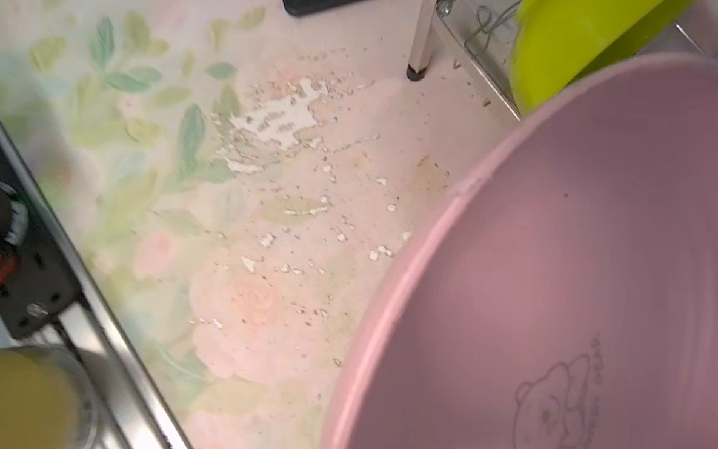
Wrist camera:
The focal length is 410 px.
How far from the camera would you say the surface at (x=134, y=95) is? I need it in cm. No need to be exact. Tell me briefly. Answer: The scene depth at the surface at (x=134, y=95) is 37 centimeters.
From the camera's point of view, which is nearer: the surface at (x=242, y=439) or the pink plate @ (x=568, y=354)? Use a full sentence. Answer: Between the surface at (x=242, y=439) and the pink plate @ (x=568, y=354), the one closer to the camera is the pink plate @ (x=568, y=354).
Kindly provide the distance between the pink plate @ (x=568, y=354) and the surface at (x=134, y=95). I need it in cm. No need to be exact. Use a full sentence. Answer: In the real scene, the pink plate @ (x=568, y=354) and the surface at (x=134, y=95) are separated by 39 centimeters, point to point.
